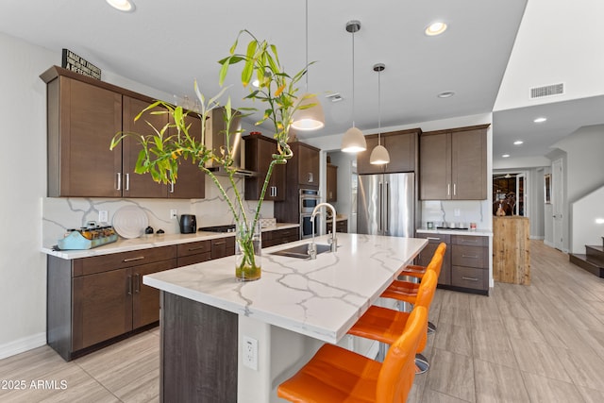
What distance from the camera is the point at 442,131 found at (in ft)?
14.0

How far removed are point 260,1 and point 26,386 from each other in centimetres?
314

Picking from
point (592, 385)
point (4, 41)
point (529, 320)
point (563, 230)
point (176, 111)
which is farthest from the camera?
point (563, 230)

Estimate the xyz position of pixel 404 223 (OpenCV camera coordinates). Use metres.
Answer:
(1.57, 0.33, 4.27)

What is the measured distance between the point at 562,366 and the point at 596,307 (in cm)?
201

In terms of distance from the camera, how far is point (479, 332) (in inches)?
108

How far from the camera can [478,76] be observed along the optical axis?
3.04 m

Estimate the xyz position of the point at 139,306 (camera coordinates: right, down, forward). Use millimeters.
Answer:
(-1534, 987, 2629)

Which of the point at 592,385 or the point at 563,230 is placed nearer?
the point at 592,385

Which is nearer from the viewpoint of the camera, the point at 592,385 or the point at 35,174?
the point at 592,385

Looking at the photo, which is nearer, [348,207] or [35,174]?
[35,174]

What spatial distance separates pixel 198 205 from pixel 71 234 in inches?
63.9

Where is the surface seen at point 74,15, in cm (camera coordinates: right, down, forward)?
(-172, -140, 210)

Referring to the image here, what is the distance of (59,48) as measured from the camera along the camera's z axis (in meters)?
2.56

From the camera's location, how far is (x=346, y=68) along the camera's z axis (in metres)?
2.85

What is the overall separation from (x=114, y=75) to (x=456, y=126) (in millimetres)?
4693

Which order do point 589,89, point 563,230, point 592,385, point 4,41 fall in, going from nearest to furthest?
point 592,385
point 4,41
point 589,89
point 563,230

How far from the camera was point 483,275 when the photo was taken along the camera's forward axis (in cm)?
383

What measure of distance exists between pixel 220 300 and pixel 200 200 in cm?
300

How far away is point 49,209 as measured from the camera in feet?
8.36

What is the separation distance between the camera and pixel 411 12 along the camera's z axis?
2.04 meters

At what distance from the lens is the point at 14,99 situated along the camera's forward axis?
2377 millimetres

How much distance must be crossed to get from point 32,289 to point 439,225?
5.13 m
